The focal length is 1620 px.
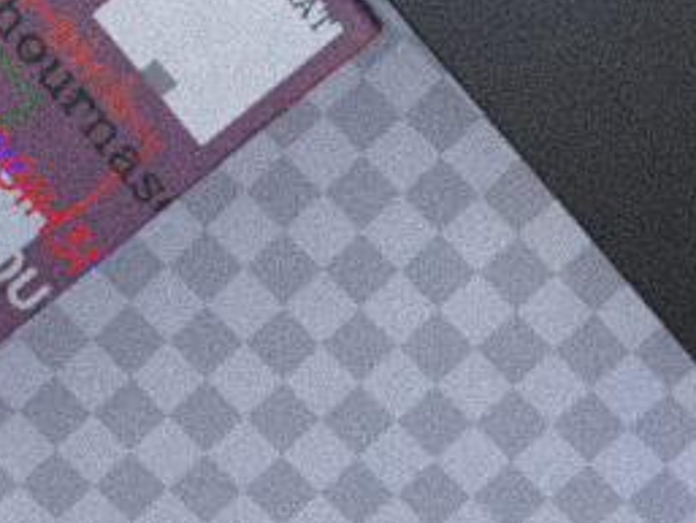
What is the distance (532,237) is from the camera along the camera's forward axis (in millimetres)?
360

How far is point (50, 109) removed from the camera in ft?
1.029

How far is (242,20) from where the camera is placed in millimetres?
309

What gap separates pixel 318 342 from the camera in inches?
14.44

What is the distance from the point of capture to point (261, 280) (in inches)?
14.35

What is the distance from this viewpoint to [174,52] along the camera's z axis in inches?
12.23
